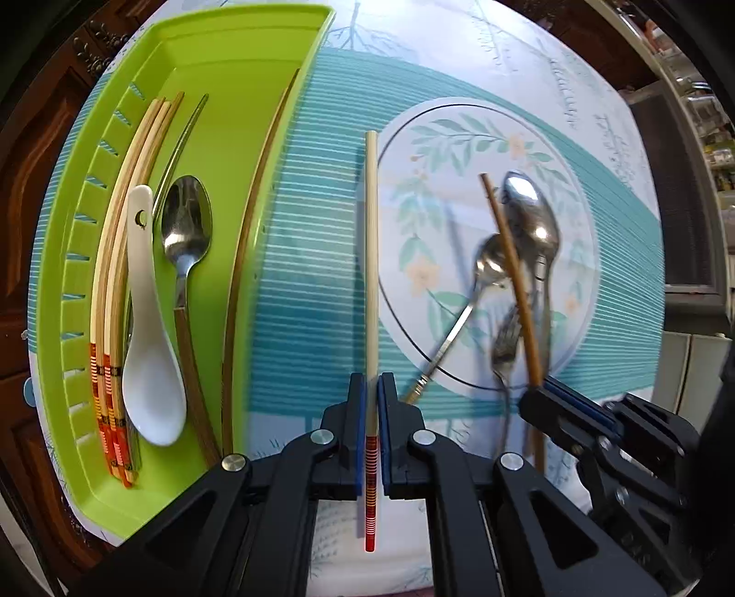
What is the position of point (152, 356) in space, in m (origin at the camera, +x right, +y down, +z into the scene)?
(-0.099, 0.021, 0.103)

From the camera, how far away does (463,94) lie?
5.51 inches

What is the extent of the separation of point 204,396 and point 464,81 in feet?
0.825

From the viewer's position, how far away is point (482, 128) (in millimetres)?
143

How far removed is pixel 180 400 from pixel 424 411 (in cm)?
12.3

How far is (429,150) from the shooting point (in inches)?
5.37

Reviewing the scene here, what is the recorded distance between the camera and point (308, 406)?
13.0cm

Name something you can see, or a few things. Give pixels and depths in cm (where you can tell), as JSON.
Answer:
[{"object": "pale chopstick", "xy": [371, 257], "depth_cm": 12.5}, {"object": "green tray", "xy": [239, 60]}]

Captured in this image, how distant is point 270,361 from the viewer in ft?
0.412

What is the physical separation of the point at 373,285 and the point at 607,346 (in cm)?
21.9

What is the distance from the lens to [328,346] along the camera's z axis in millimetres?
131

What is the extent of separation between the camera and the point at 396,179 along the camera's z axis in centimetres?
13.3

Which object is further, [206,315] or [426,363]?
[426,363]

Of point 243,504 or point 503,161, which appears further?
point 503,161

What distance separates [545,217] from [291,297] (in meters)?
0.152

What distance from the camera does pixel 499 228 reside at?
14.1cm

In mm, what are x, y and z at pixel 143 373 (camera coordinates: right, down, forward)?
(-106, 29, 101)

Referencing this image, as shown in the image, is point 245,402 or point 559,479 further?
point 559,479
